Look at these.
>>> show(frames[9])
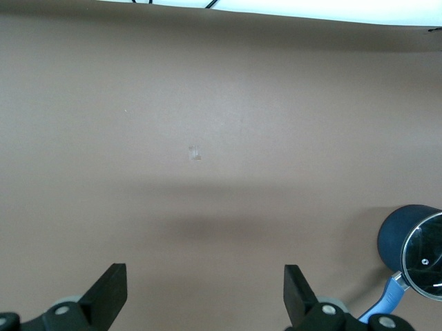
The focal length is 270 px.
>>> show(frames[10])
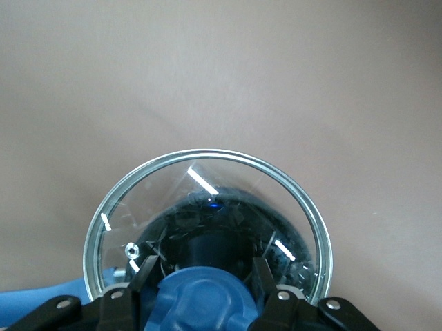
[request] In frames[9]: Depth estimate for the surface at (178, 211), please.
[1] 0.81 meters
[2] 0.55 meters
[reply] [2] 0.55 meters
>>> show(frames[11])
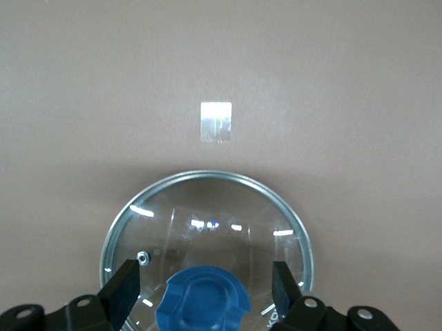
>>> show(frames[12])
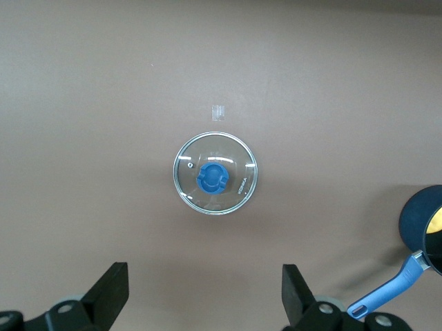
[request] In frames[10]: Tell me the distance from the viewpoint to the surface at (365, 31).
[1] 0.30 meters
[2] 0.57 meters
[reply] [1] 0.30 meters
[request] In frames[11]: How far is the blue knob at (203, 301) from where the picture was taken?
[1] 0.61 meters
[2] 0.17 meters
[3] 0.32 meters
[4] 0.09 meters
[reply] [2] 0.17 meters
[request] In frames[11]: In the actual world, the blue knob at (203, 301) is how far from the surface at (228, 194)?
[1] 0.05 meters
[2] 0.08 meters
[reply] [2] 0.08 meters
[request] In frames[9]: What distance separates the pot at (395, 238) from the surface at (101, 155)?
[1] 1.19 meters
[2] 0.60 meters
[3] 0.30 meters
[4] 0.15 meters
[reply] [2] 0.60 meters
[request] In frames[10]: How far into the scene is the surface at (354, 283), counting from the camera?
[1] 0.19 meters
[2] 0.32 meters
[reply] [2] 0.32 meters
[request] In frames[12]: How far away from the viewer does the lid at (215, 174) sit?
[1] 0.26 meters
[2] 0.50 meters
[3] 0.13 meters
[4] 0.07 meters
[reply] [2] 0.50 meters
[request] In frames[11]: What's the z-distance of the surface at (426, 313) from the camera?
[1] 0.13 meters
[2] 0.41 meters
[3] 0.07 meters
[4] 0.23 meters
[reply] [4] 0.23 meters
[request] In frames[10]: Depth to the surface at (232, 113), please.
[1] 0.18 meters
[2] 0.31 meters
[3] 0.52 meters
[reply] [2] 0.31 meters
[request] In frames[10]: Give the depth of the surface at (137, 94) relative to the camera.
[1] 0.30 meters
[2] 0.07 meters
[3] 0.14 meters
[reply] [1] 0.30 meters
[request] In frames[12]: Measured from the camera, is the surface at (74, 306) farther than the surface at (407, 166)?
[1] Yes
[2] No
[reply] [2] No
